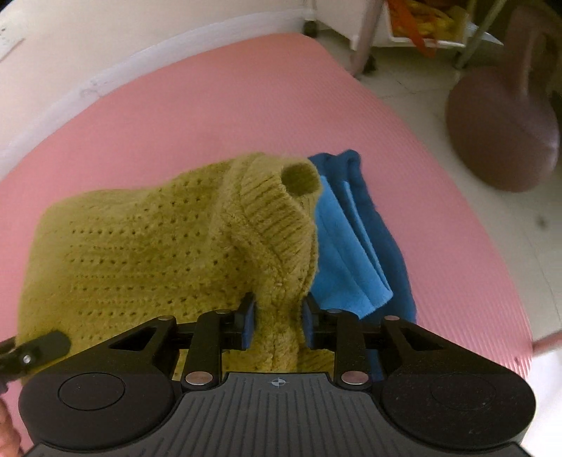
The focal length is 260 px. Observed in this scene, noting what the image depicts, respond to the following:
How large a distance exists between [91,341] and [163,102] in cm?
39.5

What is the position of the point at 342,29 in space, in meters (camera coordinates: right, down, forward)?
(0.113, -0.407, 0.372)

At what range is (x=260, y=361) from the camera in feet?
0.378

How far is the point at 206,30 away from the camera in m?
0.402

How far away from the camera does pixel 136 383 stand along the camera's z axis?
0.048m

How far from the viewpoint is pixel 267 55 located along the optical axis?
1.332ft

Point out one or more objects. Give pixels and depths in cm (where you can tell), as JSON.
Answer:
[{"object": "pink mat", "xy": [211, 105], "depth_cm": 34.9}, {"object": "blue fleece", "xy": [358, 246], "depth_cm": 19.0}, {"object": "sweater", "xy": [141, 253]}]

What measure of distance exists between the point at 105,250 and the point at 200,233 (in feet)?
0.228

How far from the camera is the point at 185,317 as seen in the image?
0.126 metres

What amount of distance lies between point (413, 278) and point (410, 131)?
20.7 cm

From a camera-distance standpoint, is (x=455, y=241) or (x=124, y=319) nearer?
(x=124, y=319)

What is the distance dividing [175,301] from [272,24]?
60.0cm

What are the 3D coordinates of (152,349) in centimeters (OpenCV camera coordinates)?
(-3.7, 3.0, 6.4)

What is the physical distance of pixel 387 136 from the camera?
0.992 ft

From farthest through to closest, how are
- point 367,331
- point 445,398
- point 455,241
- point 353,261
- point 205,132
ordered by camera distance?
1. point 205,132
2. point 455,241
3. point 353,261
4. point 367,331
5. point 445,398

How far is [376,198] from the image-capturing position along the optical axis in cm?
26.6

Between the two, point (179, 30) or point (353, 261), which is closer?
point (353, 261)

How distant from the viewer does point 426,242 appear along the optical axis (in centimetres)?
24.3
